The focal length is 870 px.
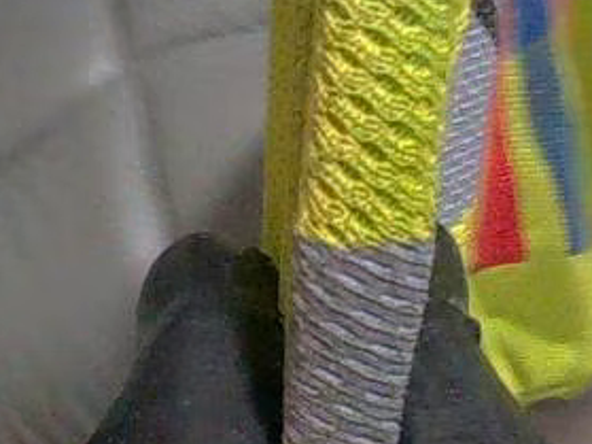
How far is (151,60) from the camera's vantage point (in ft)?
2.040

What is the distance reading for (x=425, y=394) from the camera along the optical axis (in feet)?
0.214

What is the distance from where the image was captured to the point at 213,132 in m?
0.546

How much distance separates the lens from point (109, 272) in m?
0.510

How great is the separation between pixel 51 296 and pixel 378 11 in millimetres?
488

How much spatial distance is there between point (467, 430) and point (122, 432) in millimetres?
25

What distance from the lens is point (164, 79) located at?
599 mm

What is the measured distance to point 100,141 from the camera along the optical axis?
578 millimetres

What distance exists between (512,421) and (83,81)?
605 mm

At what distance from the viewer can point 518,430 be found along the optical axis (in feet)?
0.215

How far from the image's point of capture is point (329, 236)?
58mm

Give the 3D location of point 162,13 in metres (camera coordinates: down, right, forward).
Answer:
(-0.158, -0.102, 0.649)

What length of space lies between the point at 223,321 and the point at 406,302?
1.9cm

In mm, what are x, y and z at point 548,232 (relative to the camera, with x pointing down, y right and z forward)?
(3, 62, 217)

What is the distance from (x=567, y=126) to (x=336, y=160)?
0.553ft

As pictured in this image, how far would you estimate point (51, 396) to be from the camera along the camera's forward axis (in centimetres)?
50.5

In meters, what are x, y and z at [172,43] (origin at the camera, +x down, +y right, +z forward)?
(-0.131, -0.090, 0.625)
